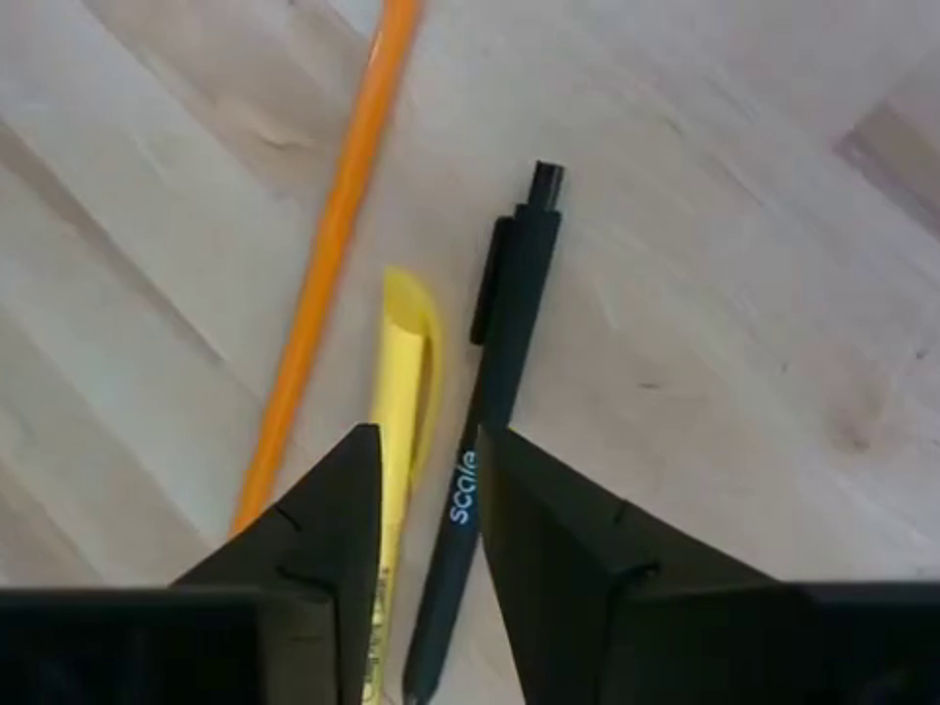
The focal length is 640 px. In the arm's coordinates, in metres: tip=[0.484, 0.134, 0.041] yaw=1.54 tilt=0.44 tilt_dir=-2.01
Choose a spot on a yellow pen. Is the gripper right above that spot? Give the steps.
Yellow pen: at (408, 365)
Spot straight below the gripper: (496, 400)
Offset right in the picture ≈ -0.020 m
Offset up in the picture ≈ 0.007 m
Picture right, in the arm's axes = (cos(yaw), sin(yaw)) = (cos(1.54), sin(1.54)) = (0.031, 1.000)
Picture up, in the arm's axes = (-sin(yaw), cos(yaw)) = (-1.000, 0.031)
Move = offset right × picture right + offset up × picture up = -0.020 × (0.031, 1.000) + 0.007 × (-1.000, 0.031) = (-0.008, -0.020) m
Goal = tip + move = (0.484, 0.134) + (-0.008, -0.020) = (0.476, 0.114) m
Distance to move = √((-0.008)² + (-0.020)²) = 0.022 m
Lined up (within 0.02 m)? 0.022 ≥ 0.02, so no
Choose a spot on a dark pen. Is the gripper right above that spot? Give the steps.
Dark pen: at (525, 234)
Spot straight below the gripper: (496, 400)
Offset right in the picture ≈ 0.005 m
Offset up in the picture ≈ 0.037 m
Picture right, in the arm's axes = (cos(yaw), sin(yaw)) = (cos(1.54), sin(1.54)) = (0.031, 1.000)
Picture up, in the arm's axes = (-sin(yaw), cos(yaw)) = (-1.000, 0.031)
Move = offset right × picture right + offset up × picture up = 0.005 × (0.031, 1.000) + 0.037 × (-1.000, 0.031) = (-0.037, 0.006) m
Goal = tip + move = (0.484, 0.134) + (-0.037, 0.006) = (0.447, 0.140) m
Distance to move = √((-0.037)² + 0.006²) = 0.037 m
Lined up (within 0.02 m)? 0.037 ≥ 0.02, so no
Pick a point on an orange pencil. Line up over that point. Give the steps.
Orange pencil: at (281, 404)
Spot straight below the gripper: (496, 400)
Offset right in the picture ≈ -0.057 m
Offset up in the picture ≈ -0.008 m
Picture right, in the arm's axes = (cos(yaw), sin(yaw)) = (cos(1.54), sin(1.54)) = (0.031, 1.000)
Picture up, in the arm's axes = (-sin(yaw), cos(yaw)) = (-1.000, 0.031)
Move = offset right × picture right + offset up × picture up = -0.057 × (0.031, 1.000) + (-0.008) × (-1.000, 0.031) = (0.006, -0.057) m
Goal = tip + move = (0.484, 0.134) + (0.006, -0.057) = (0.490, 0.077) m
Distance to move = √(0.006² + (-0.057)²) = 0.057 m
Lined up to begin with (within 0.02 m)? 0.057 ≥ 0.02, so no
